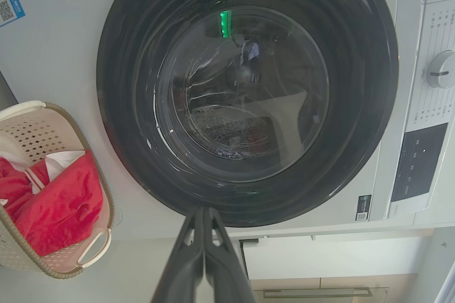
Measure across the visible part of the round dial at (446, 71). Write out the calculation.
Physical size ≈ 5.2 cm
Endpoints: (444, 88), (450, 50)
Apparent size = √((450 − 444)² + (88 − 50)²) = 38 px
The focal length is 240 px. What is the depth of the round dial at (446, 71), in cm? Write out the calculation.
Distance = focal length × physical size ÷ apparent size = 240 × 5.2 ÷ 38 = 32.8 cm
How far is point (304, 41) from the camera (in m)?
0.358
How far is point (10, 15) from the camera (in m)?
0.351
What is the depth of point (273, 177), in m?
0.463
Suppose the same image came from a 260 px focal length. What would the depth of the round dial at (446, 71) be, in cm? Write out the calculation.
Distance = focal length × physical size ÷ apparent size = 260 × 5.2 ÷ 38 = 35.6 cm
